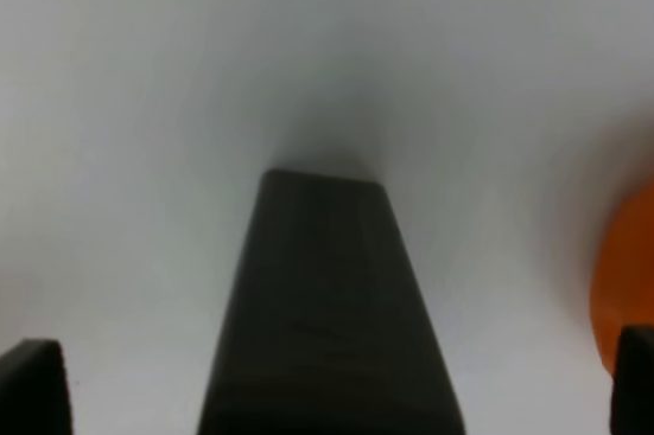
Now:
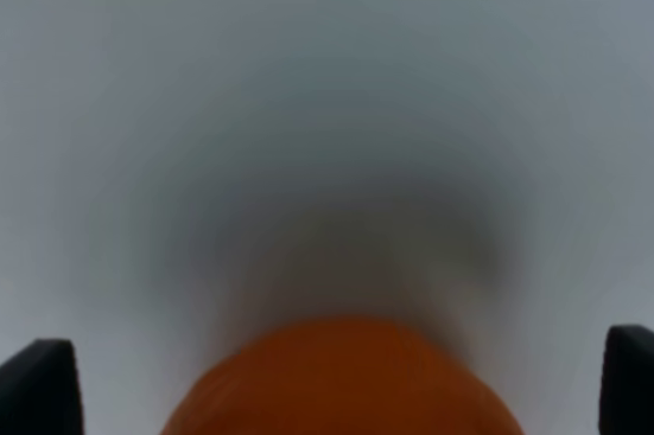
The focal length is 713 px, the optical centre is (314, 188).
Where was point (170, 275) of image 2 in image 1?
[596, 109]
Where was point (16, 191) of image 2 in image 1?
[500, 20]
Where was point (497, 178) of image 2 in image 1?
out of view
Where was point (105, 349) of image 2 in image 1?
[529, 161]
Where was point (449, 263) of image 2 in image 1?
out of view
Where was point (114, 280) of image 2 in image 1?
[553, 106]
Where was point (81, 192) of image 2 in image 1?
[549, 29]
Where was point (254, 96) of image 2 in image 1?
out of view
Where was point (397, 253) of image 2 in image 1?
out of view
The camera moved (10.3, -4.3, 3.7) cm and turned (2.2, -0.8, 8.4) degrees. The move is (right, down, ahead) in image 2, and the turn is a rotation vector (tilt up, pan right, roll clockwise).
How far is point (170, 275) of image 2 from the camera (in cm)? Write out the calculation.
Match in image 1: (596, 109)
Lens distortion: small
With the camera's turn undone = (596, 109) rotated by (-2.2, 0.8, -8.4) degrees = (594, 95)
Shift in x = 594 - 170 = 424 px
Pixels from centre = 594 - 314 = 280 px
Depth = (focal length * move right - pixels from centre * move ahead) / shift = (713 * 10.3 - 280 * 3.7) / 424 = (7343.9 - 1036) / 424 = 6307.9 / 424 = 14.9 cm
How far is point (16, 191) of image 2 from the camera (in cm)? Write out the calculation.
Match in image 1: (500, 20)
Lens distortion: small
With the camera's turn undone = (500, 20) rotated by (-2.2, 0.8, -8.4) degrees = (484, 22)
Shift in x = 484 - 16 = 468 px
Pixels from centre = 484 - 314 = 170 px
Depth = (focal length * move right - pixels from centre * move ahead) / shift = (713 * 10.3 - 170 * 3.7) / 468 = (7343.9 - 629) / 468 = 6714.9 / 468 = 14.3 cm
